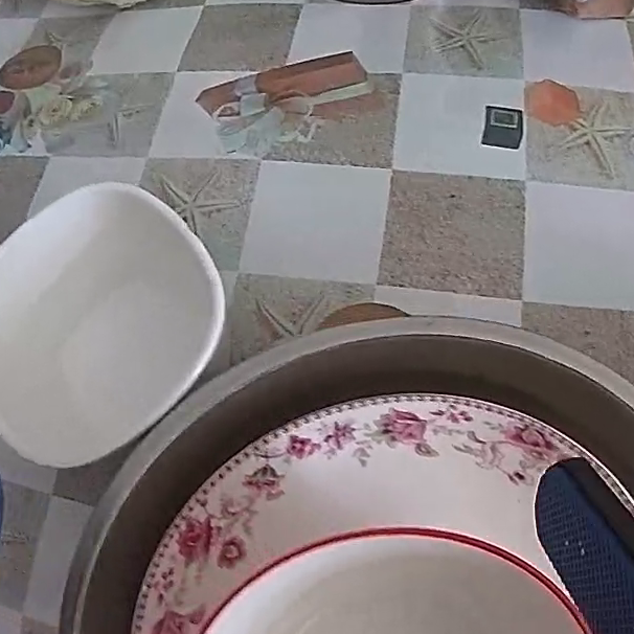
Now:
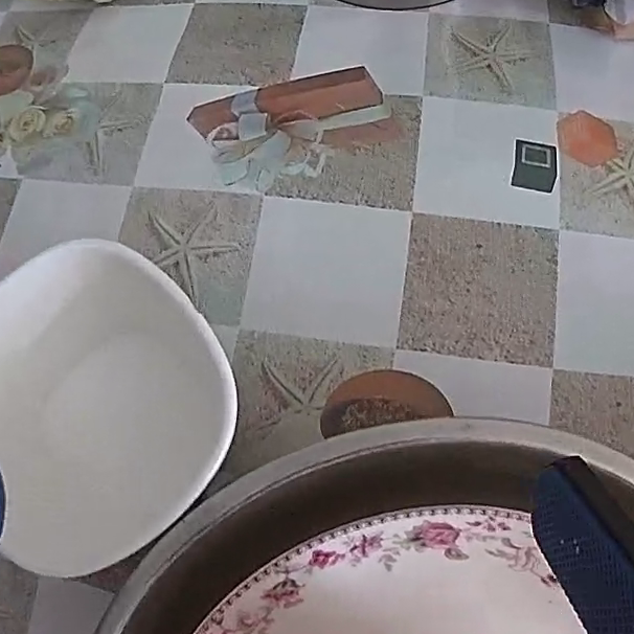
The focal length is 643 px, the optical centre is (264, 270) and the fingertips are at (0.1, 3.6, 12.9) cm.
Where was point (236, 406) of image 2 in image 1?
[227, 321]
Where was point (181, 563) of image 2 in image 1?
[172, 450]
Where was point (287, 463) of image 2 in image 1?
[267, 358]
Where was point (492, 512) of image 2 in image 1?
[452, 400]
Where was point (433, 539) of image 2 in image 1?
[402, 432]
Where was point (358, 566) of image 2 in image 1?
[333, 459]
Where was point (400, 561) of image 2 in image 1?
[373, 456]
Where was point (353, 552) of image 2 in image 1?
[327, 442]
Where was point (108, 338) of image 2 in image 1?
[118, 281]
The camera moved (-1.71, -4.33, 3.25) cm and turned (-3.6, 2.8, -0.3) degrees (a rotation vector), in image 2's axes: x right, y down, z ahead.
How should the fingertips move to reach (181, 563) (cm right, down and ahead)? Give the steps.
In image 1: (172, 450)
Lens distortion: too large to triangulate
Depth: about 18.6 cm
Right of the camera: about -2.6 cm
Down from the camera: about 9.2 cm
Offset = (right, down, depth) - fingertips = (-2.6, 9.2, 18.6) - (0.1, 3.6, 12.9) = (-2.7, 5.6, 5.7) cm
Between the fingers? no
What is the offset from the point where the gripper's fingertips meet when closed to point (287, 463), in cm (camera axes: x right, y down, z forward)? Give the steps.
In image 1: (267, 358)
Lens distortion: small
Without the rotation = (267, 358) rotated by (3.6, -2.8, 0.3) degrees = (235, 317)
Parallax in y = 317 - 463 = -146 px
Pixels from centre = 317 - 270 = 47 px
Depth = (focal length * move down - pixels from centre * move ahead) / parallax = (643 * (-4.33) - 47 * 3.25) / (-146) = (-2784.19 - 152.75) / (-146) = -2936.94 / (-146) = 20.1 cm
Right of the camera: about 0.7 cm
Down from the camera: about 6.3 cm
Offset = (right, down, depth) - fingertips = (0.7, 6.3, 20.1) - (0.1, 3.6, 12.9) = (0.6, 2.7, 7.2) cm
Between the fingers? no
